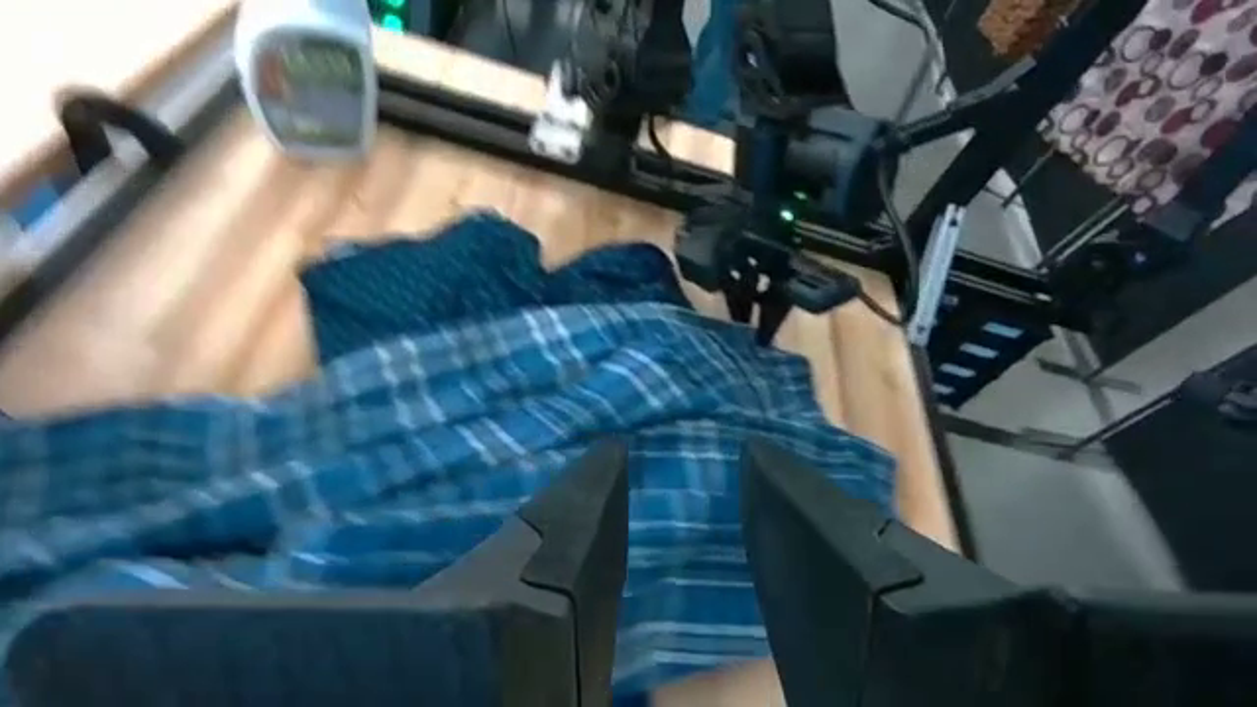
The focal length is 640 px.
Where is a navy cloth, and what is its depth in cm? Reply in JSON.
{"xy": [407, 285], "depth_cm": 50.5}
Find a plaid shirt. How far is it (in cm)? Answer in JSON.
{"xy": [325, 488], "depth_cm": 34.3}
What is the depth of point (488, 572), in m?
0.061
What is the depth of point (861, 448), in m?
0.544
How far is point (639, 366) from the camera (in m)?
0.473
